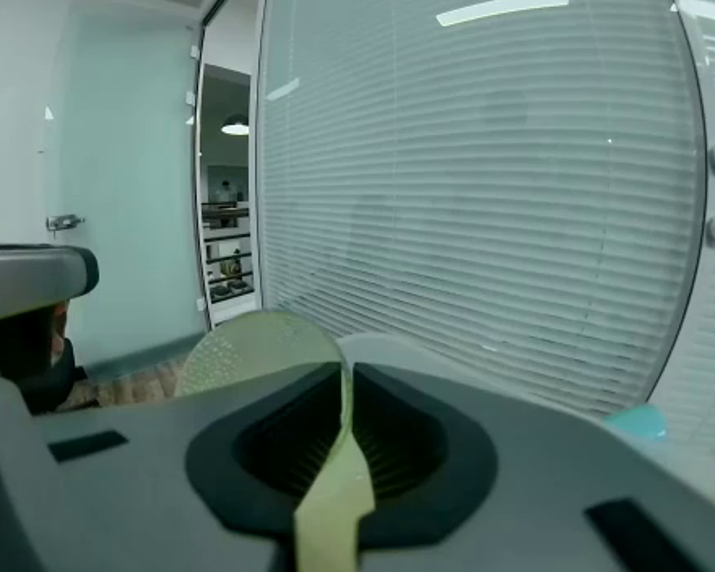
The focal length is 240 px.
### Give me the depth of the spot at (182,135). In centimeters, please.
100.7 centimeters.

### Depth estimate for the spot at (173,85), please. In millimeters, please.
857 millimeters.

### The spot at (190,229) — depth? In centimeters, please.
121.0 centimeters.

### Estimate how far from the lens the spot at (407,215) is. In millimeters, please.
402 millimeters.

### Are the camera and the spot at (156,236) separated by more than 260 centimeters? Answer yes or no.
No.

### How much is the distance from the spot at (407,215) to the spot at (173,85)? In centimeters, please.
152.4 centimeters.

